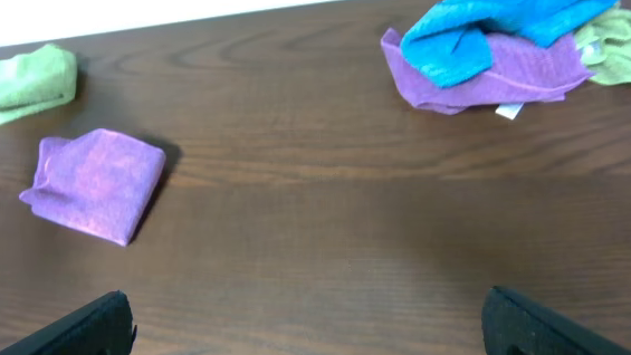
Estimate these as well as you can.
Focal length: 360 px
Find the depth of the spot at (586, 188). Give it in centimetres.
Around 35.5 cm
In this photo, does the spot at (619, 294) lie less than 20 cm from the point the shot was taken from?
Nope
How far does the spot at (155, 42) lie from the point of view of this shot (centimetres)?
Around 61.7 cm
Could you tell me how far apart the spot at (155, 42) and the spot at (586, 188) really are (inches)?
Around 25.4 in
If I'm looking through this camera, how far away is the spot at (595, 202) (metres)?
Around 0.345 m
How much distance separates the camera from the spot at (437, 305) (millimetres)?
Around 318 mm
